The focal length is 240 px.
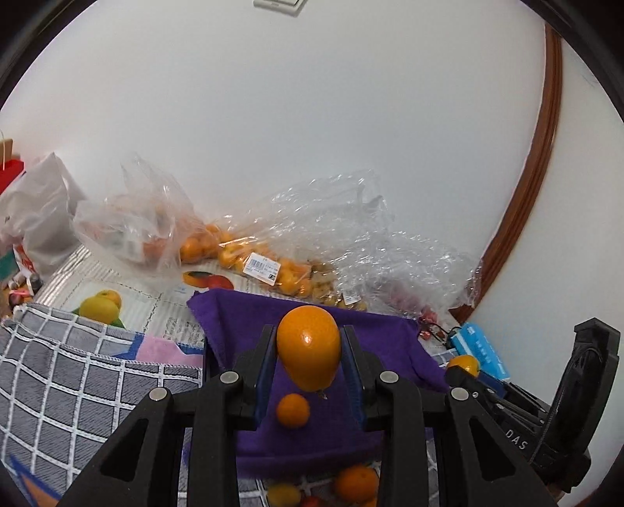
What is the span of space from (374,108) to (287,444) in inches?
20.41

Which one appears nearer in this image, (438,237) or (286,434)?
(286,434)

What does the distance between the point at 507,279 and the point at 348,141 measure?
0.613m

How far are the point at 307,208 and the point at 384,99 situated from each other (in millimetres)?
267

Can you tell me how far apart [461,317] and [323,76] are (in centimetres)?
77.0

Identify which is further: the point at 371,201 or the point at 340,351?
the point at 371,201

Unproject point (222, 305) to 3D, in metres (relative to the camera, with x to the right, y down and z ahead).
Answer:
(-0.102, 0.042, 0.273)

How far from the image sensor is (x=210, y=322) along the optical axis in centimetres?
23.3

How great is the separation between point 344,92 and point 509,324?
0.726 meters

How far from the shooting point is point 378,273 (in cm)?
40.2

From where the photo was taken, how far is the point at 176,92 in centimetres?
27.9

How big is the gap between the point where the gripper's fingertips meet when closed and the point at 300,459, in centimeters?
11.6

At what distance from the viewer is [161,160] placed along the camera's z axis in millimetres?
340

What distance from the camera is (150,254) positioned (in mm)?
279

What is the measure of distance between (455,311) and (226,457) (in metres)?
0.810

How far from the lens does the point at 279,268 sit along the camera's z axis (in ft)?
1.245

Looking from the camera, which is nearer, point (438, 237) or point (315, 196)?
point (315, 196)

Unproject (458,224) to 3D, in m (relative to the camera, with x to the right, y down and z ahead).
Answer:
(0.394, -0.124, 0.531)

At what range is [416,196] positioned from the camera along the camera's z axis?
472mm

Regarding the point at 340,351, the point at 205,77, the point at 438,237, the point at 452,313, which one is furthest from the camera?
the point at 452,313

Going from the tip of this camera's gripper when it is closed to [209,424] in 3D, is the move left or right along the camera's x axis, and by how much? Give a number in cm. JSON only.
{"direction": "left", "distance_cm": 2.7}

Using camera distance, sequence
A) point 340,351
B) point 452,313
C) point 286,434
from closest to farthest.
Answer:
point 340,351, point 286,434, point 452,313

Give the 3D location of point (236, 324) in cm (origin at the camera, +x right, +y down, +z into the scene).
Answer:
(-8.8, 6.5, 27.9)

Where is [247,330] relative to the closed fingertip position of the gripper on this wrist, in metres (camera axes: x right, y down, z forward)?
(-0.075, 0.038, 0.154)

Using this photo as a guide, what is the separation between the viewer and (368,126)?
376 mm

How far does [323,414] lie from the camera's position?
226 mm

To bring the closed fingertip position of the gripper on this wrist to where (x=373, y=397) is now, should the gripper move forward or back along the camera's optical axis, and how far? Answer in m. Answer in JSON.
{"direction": "back", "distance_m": 0.062}
